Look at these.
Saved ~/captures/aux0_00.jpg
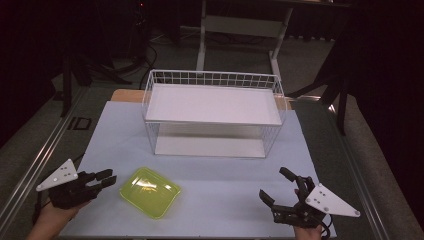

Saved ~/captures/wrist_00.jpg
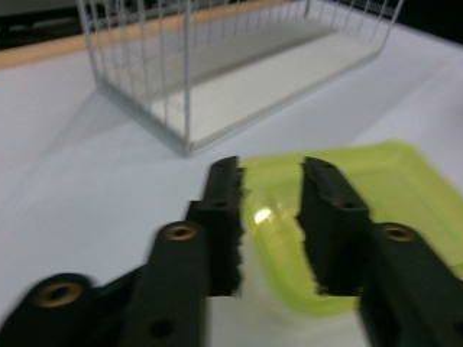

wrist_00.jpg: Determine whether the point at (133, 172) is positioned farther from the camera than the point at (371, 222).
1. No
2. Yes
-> 2
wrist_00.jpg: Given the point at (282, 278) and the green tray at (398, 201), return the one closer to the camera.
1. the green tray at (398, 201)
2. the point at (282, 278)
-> 2
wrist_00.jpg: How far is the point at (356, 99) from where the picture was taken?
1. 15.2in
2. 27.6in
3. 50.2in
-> 1
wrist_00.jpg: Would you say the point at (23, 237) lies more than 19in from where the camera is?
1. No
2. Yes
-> 1
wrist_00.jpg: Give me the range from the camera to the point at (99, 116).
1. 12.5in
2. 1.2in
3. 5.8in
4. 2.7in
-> 1
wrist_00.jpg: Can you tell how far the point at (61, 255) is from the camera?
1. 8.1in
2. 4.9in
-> 1
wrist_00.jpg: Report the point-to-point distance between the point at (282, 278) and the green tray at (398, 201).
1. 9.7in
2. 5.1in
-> 2
